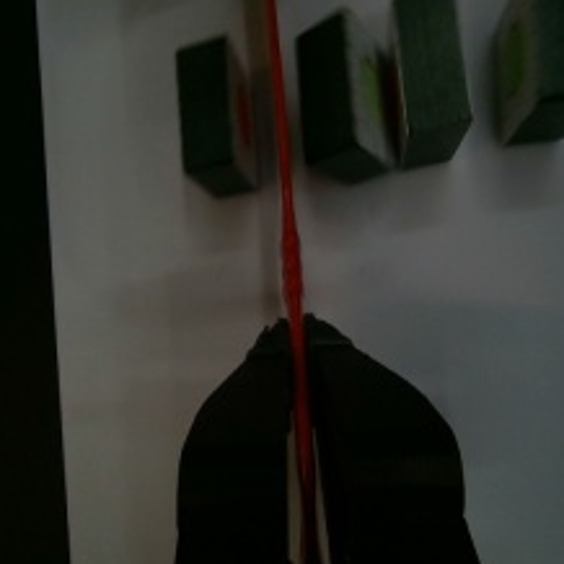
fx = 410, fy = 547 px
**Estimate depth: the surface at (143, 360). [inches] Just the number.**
7.7

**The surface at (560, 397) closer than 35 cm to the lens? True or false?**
True.

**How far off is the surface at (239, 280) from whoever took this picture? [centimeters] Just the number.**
18.7

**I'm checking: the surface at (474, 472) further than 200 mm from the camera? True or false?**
False.

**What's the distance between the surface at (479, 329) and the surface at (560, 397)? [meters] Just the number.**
0.034

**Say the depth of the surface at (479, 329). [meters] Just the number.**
0.163

